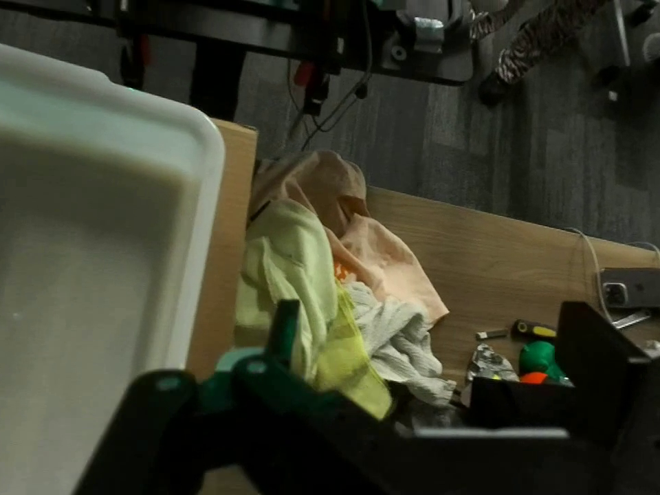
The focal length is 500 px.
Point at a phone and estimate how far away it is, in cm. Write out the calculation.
Position in the image: (635, 287)
Opposite edges: (638, 268), (638, 308)
Apparent span = 308 - 268 = 40 px
True span ≈ 7.5 cm
Distance from the camera = focal length * true span / apparent span = 500 * 7.5 / 40 = 93.8 cm
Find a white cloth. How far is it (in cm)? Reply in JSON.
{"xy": [394, 324], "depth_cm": 72.0}
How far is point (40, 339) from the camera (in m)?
0.41
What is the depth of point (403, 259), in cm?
81.2
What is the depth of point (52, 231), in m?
0.43
